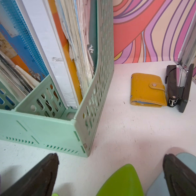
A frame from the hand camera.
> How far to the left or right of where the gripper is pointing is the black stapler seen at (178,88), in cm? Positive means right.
16.3
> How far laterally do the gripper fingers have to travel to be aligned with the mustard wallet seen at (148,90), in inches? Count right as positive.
3.5
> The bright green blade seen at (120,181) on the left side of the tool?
No
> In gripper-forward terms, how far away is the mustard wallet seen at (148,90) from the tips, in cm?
19.9
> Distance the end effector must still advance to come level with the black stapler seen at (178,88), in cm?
19.5
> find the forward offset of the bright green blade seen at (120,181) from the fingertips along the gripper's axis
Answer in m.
0.025
